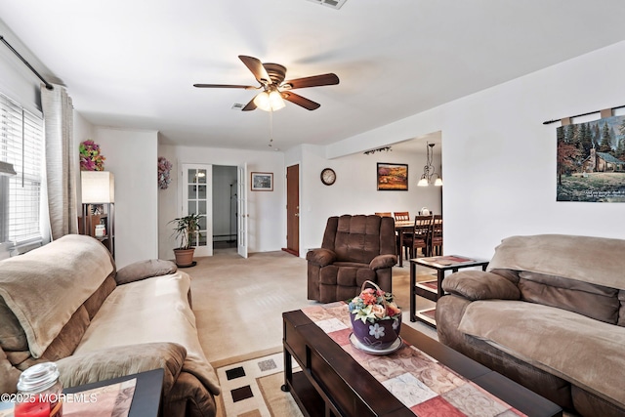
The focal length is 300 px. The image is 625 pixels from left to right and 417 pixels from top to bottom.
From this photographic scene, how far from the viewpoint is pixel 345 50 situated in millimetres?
2320

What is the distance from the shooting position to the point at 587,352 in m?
1.50

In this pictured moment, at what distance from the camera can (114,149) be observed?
15.5 feet

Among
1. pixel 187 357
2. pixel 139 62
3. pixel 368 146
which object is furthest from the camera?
pixel 368 146

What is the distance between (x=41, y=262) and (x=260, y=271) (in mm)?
3566

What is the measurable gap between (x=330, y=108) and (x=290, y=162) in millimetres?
3021

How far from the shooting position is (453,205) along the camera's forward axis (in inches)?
137

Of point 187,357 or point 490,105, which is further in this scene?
point 490,105

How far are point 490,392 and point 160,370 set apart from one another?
4.12 feet

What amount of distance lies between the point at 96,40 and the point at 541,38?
126 inches

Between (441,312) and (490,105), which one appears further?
(490,105)

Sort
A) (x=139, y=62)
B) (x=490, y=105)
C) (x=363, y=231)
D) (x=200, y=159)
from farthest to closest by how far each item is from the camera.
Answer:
(x=200, y=159) → (x=363, y=231) → (x=490, y=105) → (x=139, y=62)

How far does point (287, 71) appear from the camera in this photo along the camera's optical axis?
267 cm

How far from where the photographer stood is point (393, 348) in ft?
4.79

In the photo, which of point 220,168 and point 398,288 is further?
point 220,168

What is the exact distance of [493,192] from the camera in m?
3.06

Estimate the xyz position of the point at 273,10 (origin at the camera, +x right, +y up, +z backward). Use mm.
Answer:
(-235, 1210, -1835)

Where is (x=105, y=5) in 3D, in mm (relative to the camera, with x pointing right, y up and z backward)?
(-1222, 1201, -1778)

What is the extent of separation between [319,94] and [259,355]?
264cm

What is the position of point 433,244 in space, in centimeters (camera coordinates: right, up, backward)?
(212, -64, -529)

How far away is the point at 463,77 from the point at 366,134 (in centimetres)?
228

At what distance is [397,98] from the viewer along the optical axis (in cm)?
340

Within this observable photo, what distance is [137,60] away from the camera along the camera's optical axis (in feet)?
8.08
